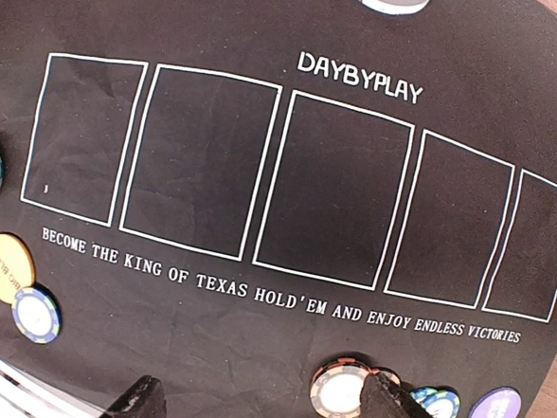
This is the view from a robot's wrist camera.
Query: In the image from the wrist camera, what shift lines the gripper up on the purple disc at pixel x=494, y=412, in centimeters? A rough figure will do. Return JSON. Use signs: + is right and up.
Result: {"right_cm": 18, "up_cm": -12}
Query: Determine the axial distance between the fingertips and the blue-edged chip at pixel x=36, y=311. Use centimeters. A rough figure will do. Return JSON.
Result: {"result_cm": 7}
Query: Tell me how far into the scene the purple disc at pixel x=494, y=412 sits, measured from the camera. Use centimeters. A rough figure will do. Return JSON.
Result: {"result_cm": 17}
